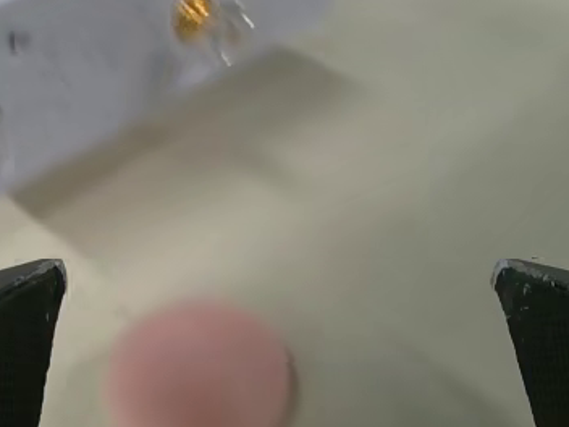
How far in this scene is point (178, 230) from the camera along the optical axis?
238 mm

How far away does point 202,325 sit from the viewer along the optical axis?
200mm

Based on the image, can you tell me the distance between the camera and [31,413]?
0.266 feet

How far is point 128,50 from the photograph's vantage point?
181 mm

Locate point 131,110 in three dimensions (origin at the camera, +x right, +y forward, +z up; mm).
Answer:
(-47, 193, 32)

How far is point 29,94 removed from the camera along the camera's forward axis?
161 millimetres

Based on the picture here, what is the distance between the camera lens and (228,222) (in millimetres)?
243

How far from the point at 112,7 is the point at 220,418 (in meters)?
0.117

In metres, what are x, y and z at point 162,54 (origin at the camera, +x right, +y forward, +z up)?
(-0.037, 0.192, 0.048)

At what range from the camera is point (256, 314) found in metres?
0.208

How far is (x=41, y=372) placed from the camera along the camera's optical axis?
3.40 inches

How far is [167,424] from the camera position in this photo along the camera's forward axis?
0.175 metres

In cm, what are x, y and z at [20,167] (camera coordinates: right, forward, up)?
(-7.3, 16.9, 1.3)

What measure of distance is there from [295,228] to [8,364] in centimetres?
17.3
